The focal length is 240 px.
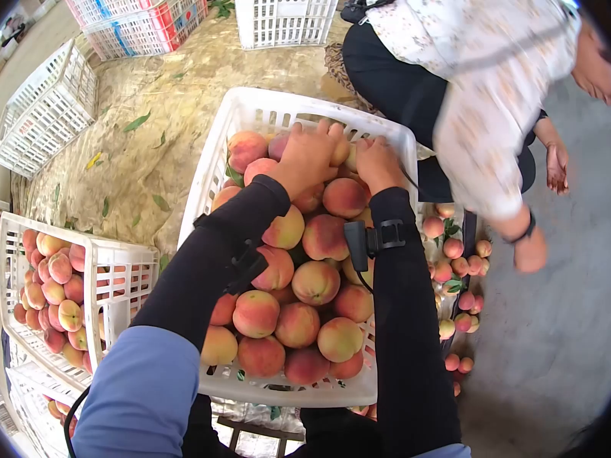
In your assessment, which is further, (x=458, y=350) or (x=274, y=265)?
(x=458, y=350)

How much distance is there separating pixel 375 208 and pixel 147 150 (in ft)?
2.216

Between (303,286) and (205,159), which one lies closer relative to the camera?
(205,159)

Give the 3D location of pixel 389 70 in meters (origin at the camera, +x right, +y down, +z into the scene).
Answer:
(0.175, -0.321, 0.374)

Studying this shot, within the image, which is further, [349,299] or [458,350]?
[458,350]

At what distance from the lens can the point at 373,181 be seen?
1.060 feet

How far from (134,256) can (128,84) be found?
73.3 centimetres

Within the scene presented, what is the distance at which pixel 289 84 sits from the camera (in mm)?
679

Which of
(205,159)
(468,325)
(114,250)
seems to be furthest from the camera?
(468,325)

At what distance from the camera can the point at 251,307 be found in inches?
12.85

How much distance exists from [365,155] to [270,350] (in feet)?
1.130

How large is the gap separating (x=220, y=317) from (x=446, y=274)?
0.656m

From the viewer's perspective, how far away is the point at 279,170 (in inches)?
13.04

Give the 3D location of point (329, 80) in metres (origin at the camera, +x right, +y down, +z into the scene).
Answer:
(0.071, -0.417, 0.562)

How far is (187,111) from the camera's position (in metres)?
0.623

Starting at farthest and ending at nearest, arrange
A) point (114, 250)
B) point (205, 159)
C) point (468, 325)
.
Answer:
point (468, 325)
point (114, 250)
point (205, 159)

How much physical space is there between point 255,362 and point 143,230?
0.484m

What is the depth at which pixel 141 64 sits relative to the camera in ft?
2.007

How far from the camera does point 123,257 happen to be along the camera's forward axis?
1.232 ft

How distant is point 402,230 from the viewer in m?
0.278

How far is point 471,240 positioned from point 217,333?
88.4cm

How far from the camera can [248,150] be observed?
37.6cm

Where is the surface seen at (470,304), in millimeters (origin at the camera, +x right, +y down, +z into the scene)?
(597, 272, 659)
